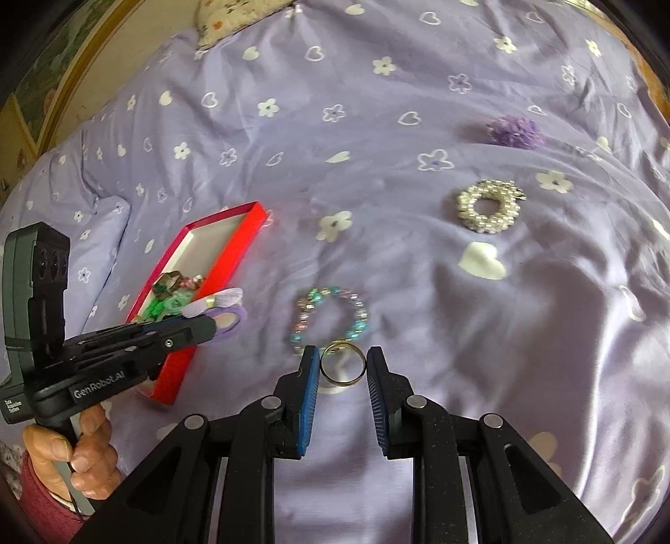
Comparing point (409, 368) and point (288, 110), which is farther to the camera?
point (288, 110)

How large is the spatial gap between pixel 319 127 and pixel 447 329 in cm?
42.6

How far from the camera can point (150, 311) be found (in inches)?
12.74

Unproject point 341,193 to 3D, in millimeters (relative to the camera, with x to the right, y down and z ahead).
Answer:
(1, -111, 291)

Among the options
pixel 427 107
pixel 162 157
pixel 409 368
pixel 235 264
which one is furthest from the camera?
pixel 162 157

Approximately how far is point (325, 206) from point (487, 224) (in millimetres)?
180

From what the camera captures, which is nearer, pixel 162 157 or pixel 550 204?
pixel 550 204

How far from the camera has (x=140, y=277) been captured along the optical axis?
0.428m

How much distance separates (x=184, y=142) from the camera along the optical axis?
0.454m

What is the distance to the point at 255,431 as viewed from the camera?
0.064 m

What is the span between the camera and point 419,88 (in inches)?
13.64

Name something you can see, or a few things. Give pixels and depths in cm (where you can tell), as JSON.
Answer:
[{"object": "pearl bracelet", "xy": [488, 205]}, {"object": "gold ring", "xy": [342, 363]}, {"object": "purple pom-pom", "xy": [516, 130], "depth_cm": 21.8}, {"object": "bedspread", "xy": [331, 318], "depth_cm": 19.6}]

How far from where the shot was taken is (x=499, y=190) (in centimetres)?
19.5

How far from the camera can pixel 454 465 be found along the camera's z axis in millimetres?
49

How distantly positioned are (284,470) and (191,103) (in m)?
0.655

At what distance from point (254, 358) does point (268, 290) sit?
0.244 feet

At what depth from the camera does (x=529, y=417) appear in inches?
3.73

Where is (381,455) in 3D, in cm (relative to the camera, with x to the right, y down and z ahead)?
(2.2, 9.1, 11.7)
